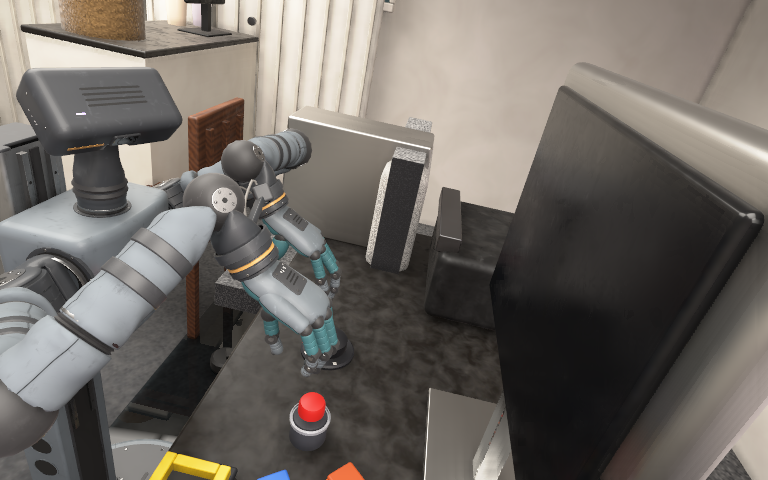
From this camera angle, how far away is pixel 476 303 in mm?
1182

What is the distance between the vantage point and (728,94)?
2.618 m

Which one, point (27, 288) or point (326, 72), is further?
point (326, 72)

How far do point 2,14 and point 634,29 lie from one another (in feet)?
13.533

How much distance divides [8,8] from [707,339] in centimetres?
419.0

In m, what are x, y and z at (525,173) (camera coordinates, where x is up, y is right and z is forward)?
(0.477, 1.014, 3.238)

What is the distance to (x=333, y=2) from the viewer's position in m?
2.748

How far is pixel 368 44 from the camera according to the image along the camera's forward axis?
280.4 centimetres

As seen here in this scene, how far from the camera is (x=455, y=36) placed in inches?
114.29

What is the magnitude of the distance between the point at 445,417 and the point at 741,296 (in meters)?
0.721

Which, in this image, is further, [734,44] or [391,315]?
[734,44]

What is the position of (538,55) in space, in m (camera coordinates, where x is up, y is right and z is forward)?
(1.179, 0.988, 2.887)

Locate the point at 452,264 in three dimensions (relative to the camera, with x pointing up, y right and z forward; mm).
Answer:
(-62, 173, 1141)

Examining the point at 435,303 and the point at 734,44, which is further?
the point at 734,44

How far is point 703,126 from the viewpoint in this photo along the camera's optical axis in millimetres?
369

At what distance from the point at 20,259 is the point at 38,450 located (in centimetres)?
54.5

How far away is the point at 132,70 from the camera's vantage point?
2.138 ft

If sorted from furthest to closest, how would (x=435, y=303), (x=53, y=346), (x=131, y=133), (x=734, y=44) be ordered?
1. (x=734, y=44)
2. (x=435, y=303)
3. (x=131, y=133)
4. (x=53, y=346)

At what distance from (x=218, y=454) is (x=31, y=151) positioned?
57.5cm

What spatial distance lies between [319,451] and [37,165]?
2.198ft

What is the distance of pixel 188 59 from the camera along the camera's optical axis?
215.4 cm

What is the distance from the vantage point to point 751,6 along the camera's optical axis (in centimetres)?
259.4

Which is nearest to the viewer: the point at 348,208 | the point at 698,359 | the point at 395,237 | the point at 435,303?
the point at 698,359
